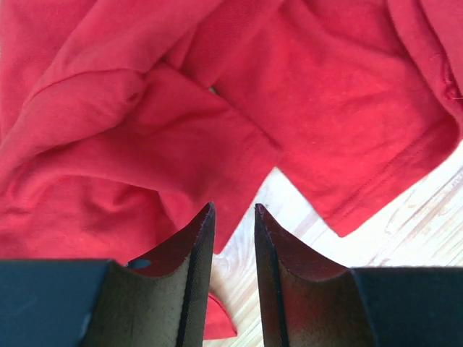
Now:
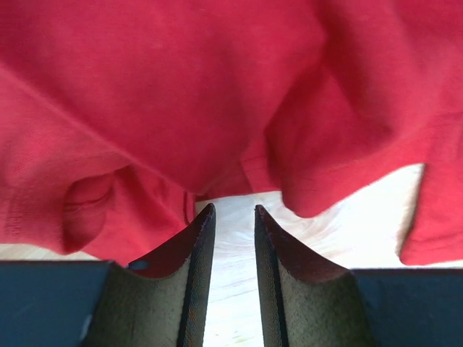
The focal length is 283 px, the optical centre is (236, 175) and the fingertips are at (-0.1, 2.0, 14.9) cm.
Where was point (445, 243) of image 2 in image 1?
[353, 204]
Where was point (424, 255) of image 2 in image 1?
[344, 223]
